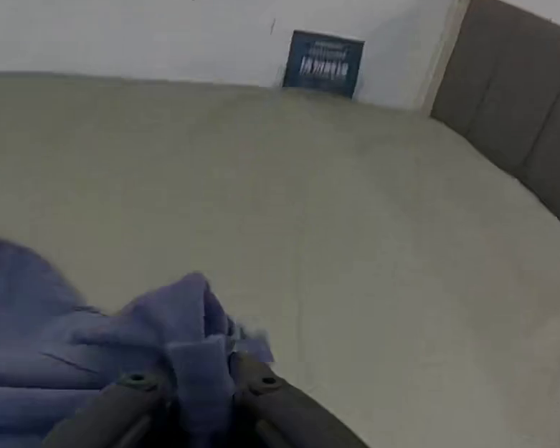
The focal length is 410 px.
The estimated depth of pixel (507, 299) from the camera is 42cm.
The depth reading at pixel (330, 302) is 38cm.
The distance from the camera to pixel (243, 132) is 60cm.
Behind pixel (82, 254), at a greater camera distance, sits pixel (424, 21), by 51cm.
